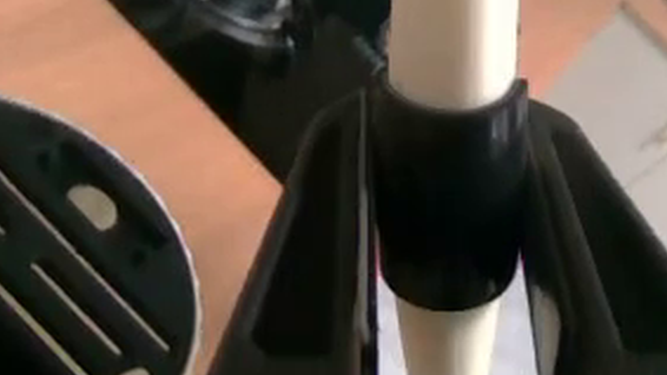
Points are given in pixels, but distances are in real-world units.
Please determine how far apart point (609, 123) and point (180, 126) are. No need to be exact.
Measured point to point, point (609, 123) and point (180, 126) are 1307 mm apart.
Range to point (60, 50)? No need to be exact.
The scene depth at point (60, 50) is 602 mm.
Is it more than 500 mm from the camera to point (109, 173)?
No
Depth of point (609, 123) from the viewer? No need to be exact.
Seen from the camera, point (609, 123) lies at a depth of 1696 mm.
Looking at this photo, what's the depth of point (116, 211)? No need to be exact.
Looking through the camera, point (116, 211) is about 277 mm away.
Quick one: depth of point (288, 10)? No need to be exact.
The depth of point (288, 10) is 782 mm.
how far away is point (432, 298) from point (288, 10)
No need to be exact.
Point (432, 298) lies at a distance from point (288, 10) of about 700 mm.
